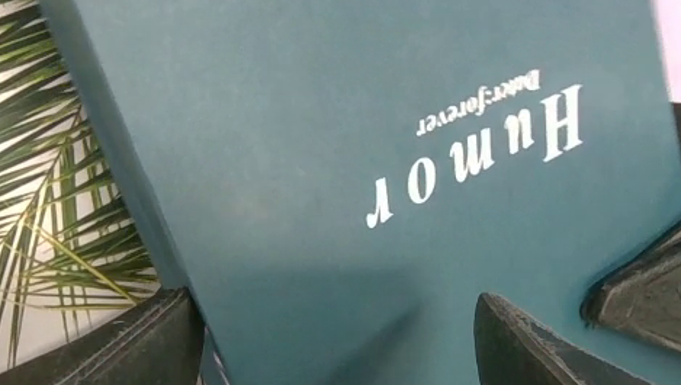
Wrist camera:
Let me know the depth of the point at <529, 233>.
It's about 18.7 centimetres away.

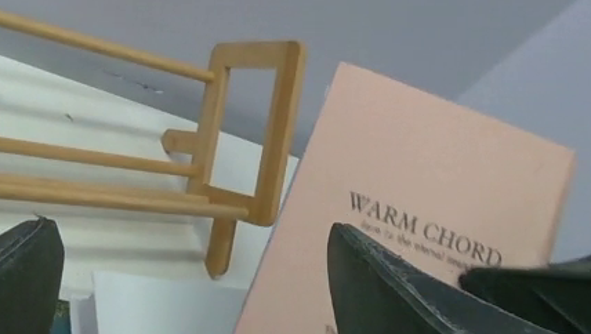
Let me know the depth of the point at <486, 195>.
It's about 37.9 centimetres away.

